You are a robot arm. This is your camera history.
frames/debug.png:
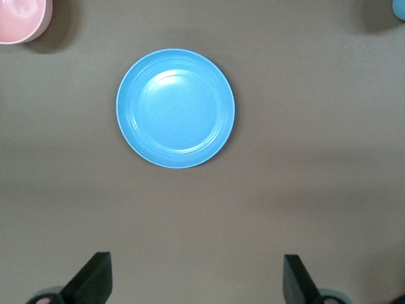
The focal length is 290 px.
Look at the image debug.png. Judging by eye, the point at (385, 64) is 47.3 cm from the camera.
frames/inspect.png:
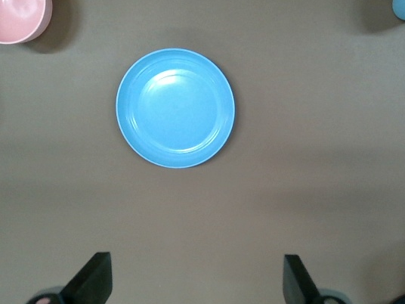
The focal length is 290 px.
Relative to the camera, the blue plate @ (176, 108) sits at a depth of 51.0 cm.
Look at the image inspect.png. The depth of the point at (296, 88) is 49.2 cm.
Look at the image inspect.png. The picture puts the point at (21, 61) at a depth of 51.9 cm.
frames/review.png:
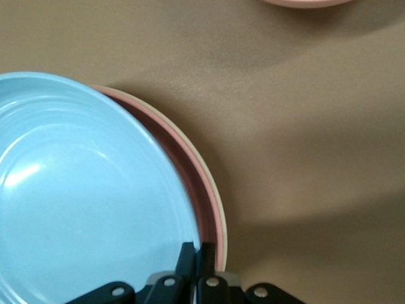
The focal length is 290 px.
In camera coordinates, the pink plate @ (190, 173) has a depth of 17.3 cm.
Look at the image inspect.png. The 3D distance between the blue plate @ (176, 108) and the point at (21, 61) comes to 27.9 cm.
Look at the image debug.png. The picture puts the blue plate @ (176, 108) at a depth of 51.0 cm.
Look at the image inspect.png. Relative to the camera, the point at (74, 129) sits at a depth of 53.8 cm.
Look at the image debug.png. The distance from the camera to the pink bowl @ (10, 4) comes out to 48.8 cm.
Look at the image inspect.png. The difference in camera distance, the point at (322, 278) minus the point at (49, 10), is 10.2 cm.
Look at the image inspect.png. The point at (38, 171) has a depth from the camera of 56.0 cm.
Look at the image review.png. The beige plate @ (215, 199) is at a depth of 17.0 cm.
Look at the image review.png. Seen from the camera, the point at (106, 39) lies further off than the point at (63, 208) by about 3.7 cm.
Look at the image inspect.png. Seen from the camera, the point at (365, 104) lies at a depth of 48.8 cm.
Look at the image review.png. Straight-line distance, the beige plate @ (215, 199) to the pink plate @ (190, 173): 2.1 cm.
